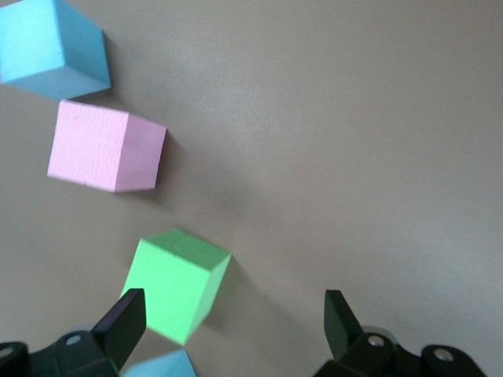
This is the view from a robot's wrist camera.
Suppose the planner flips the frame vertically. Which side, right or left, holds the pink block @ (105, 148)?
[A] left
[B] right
A
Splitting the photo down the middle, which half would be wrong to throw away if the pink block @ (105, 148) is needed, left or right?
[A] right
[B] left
B
